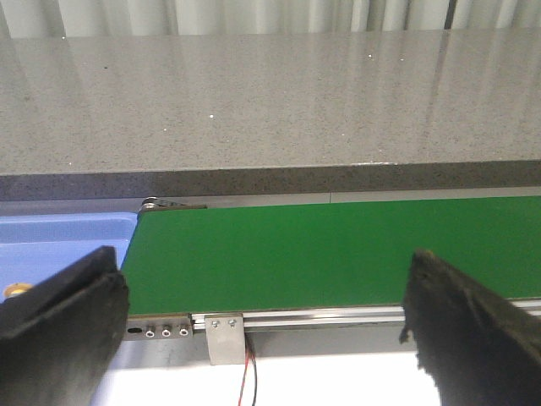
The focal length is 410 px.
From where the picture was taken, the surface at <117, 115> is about 643 millimeters away.
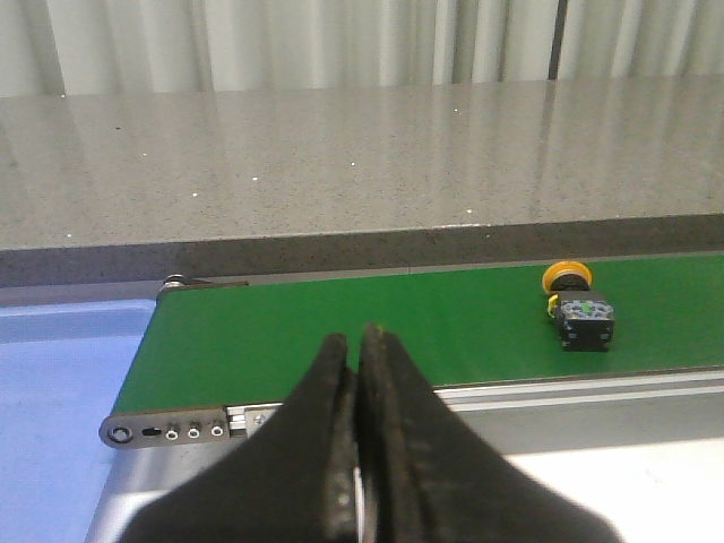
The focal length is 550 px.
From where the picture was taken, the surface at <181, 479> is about 406 millimeters away.
